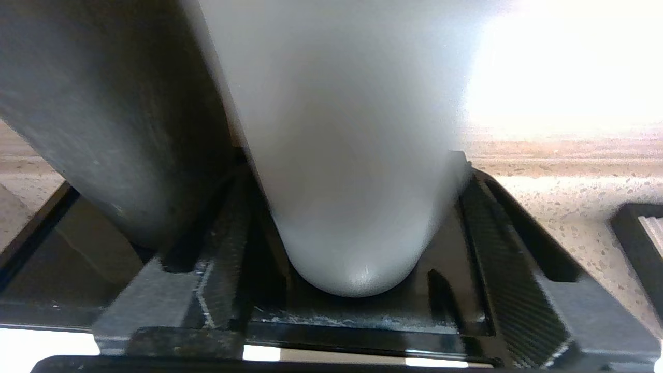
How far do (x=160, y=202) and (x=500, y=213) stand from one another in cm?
11.9

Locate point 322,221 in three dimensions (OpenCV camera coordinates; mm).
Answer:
(-2, 7, 75)

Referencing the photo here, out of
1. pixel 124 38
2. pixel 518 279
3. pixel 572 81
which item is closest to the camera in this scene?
pixel 518 279

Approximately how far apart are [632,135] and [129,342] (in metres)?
0.255

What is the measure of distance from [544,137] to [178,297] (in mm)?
212

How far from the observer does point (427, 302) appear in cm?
9.8

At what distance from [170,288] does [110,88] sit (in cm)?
7.0

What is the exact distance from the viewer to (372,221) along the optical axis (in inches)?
2.84

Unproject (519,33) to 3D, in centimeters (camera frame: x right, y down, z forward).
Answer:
(9.0, -7.6, 15.9)

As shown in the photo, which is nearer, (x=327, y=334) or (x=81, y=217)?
(x=327, y=334)

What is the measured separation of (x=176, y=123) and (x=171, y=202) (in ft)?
0.112

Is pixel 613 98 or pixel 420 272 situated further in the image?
pixel 613 98

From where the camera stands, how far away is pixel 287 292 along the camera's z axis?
3.99 inches

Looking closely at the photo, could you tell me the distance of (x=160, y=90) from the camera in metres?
0.106

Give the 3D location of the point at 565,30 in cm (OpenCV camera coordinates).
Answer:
(11.1, -7.6, 15.7)

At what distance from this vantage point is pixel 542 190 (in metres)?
0.212

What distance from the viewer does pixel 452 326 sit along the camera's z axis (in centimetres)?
9.2

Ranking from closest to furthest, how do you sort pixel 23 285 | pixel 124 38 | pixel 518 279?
pixel 518 279 → pixel 124 38 → pixel 23 285

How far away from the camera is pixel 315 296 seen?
0.106 meters

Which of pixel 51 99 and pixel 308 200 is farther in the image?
pixel 51 99

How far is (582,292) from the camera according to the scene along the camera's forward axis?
5.7 cm

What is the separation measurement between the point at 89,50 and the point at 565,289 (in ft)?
0.394

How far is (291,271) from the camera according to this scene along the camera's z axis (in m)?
0.105
